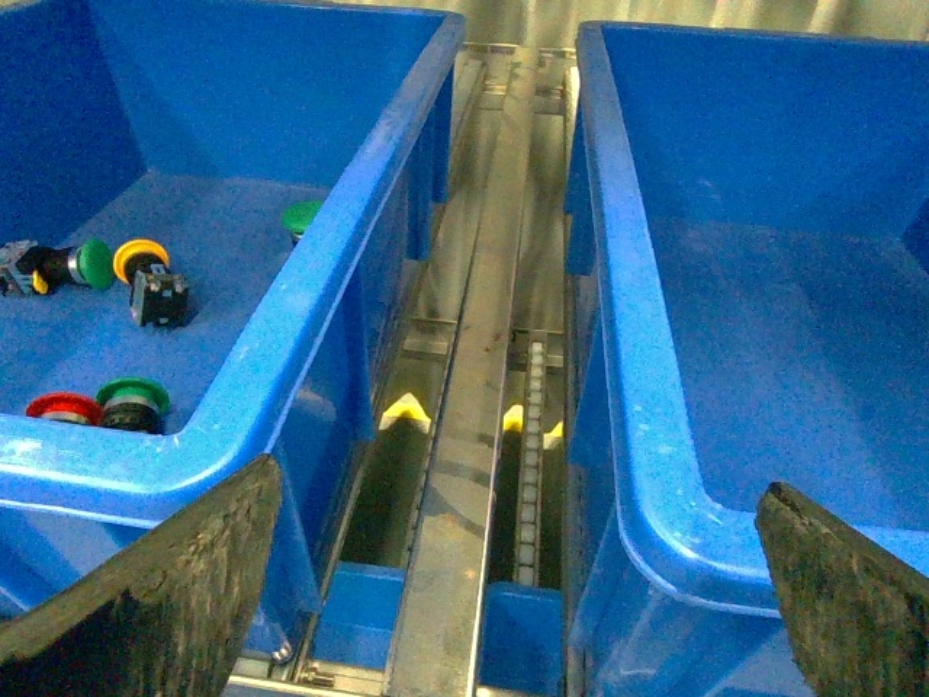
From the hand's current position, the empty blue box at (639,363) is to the right.
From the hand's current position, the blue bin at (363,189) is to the left.
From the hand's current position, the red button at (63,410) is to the left.
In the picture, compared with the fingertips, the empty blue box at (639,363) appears higher.
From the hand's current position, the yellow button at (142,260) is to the left.
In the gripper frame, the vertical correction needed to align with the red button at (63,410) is 0.120 m down.
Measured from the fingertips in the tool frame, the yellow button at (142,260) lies 0.253 m left, 0.085 m down and 0.339 m forward.
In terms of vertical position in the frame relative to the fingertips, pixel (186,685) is further down.
